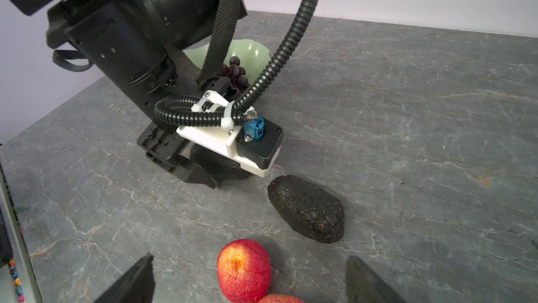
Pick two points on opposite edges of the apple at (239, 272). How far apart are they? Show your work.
Real span: about 4.9 cm
Endpoints: (217, 275), (270, 269)
Apparent span = sqrt((270 - 217)^2 + (275 - 269)^2) = 53 px
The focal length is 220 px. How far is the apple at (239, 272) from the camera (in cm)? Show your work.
Depth = focal length * real span / apparent span = 220 * 4.9 / 53 = 20.3 cm
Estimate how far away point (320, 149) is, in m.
0.31
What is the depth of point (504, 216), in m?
0.21
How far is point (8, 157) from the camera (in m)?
0.48
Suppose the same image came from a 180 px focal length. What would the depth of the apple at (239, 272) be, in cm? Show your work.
Depth = focal length * real span / apparent span = 180 * 4.9 / 53 = 16.6 cm
